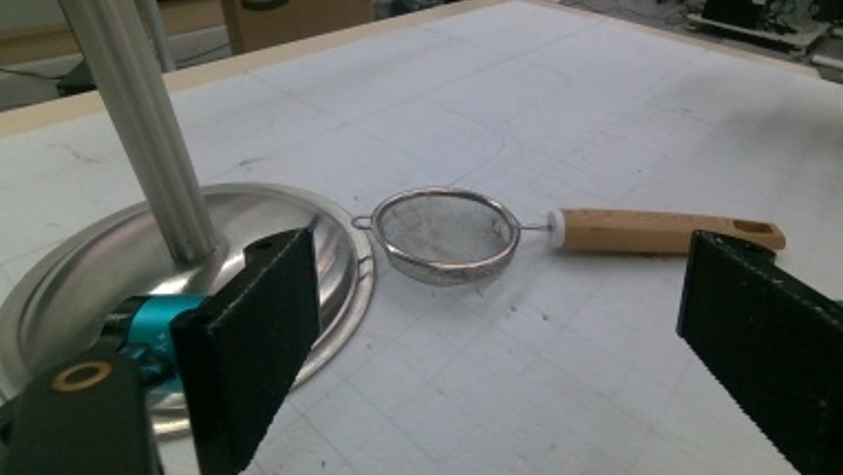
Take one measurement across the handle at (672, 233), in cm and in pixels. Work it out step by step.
True size ≈ 12.0 cm
Edges: (552, 228), (783, 238)
Apparent size = √((783 - 552)² + (238 - 228)²) = 231 px
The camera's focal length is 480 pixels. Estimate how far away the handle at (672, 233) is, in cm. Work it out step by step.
Distance from the camera = focal length × true size / apparent size = 480 × 12.0 / 231 = 24.9 cm
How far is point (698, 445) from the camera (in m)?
0.166
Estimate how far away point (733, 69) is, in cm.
47.5
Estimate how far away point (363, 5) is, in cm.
183.7
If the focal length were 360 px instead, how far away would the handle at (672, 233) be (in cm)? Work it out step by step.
Distance from the camera = focal length × true size / apparent size = 360 × 12.0 / 231 = 18.7 cm
